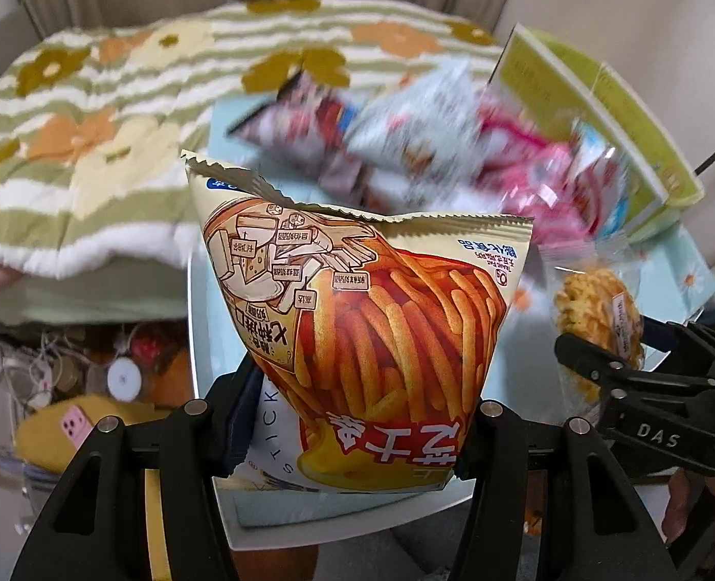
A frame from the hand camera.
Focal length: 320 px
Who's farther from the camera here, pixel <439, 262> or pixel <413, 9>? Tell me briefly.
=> Pixel <413, 9>, I'd say.
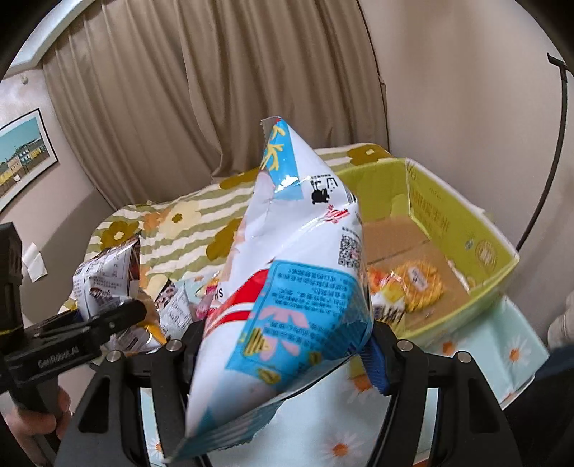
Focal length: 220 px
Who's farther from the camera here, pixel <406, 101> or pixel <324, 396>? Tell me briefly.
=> Pixel <406, 101>, I'd say.
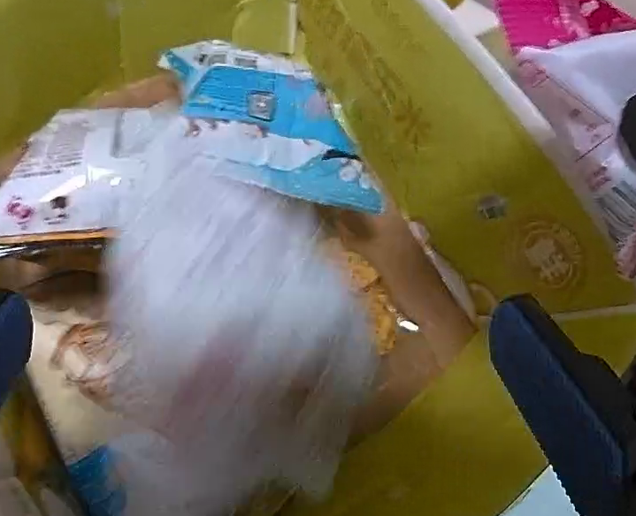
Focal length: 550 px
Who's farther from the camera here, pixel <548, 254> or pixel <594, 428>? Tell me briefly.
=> Pixel <548, 254>, I'd say.
